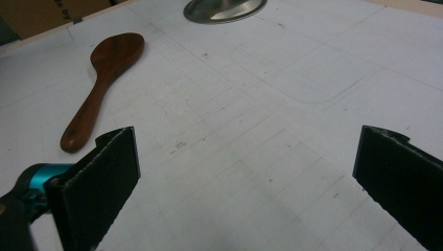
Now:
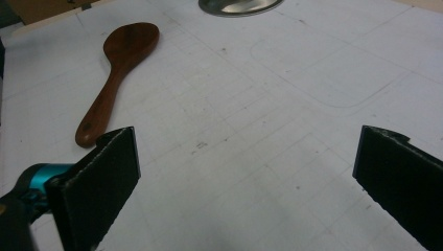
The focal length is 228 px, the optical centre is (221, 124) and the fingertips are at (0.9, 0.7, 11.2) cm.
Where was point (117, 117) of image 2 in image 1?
[102, 122]
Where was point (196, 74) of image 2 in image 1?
[179, 79]
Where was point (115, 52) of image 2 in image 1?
[101, 62]
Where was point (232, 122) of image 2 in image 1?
[210, 122]
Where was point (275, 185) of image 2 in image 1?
[248, 179]
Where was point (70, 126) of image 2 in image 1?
[56, 132]
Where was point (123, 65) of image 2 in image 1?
[109, 73]
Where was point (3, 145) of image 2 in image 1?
out of view
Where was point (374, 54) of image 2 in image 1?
[347, 53]
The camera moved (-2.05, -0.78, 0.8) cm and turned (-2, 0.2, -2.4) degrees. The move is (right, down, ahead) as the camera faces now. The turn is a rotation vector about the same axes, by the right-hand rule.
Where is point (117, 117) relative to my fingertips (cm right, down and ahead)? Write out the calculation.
Same point in image 1: (102, 122)
Lens distortion: small
Without the rotation = (102, 122) rotated by (2, -0.2, 2.4) degrees = (101, 109)
Disparity in x = 101 - 117 = -16 px
Pixels from centre = 101 - 221 = -120 px
Depth = (focal length * move right - pixels from centre * move ahead) / disparity = (228 * (-2.05) - (-120) * 0.8) / (-16) = (-467.4 - (-96)) / (-16) = -371.4 / (-16) = 23.2 cm
Right of the camera = (x - centre x) * depth / focal length = (117 - 221) * 23.2 / 228 = -10.6 cm
Down from the camera = (y - centre y) * depth / focal length = (117 - 124) * 23.2 / 228 = -0.7 cm
From the fingertips = (right, down, depth) - fingertips = (-10.6, -0.7, 23.2) - (0.9, 0.7, 11.2) = (-11.5, -1.4, 12.0) cm
Between the fingers? no
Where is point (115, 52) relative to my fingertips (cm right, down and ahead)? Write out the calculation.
Same point in image 1: (101, 62)
Lens distortion: small
Without the rotation = (101, 62) rotated by (2, -0.2, 2.4) degrees = (102, 48)
Disparity in x = 102 - 115 = -13 px
Pixels from centre = 102 - 221 = -119 px
Depth = (focal length * move right - pixels from centre * move ahead) / disparity = (228 * (-2.05) - (-119) * 0.8) / (-13) = (-467.4 - (-95.2)) / (-13) = -372.2 / (-13) = 28.6 cm
Right of the camera = (x - centre x) * depth / focal length = (115 - 221) * 28.6 / 228 = -13.3 cm
Down from the camera = (y - centre y) * depth / focal length = (52 - 124) * 28.6 / 228 = -9.0 cm
From the fingertips = (right, down, depth) - fingertips = (-13.3, -9.0, 28.6) - (0.9, 0.7, 11.2) = (-14.2, -9.7, 17.4) cm
Between the fingers? no
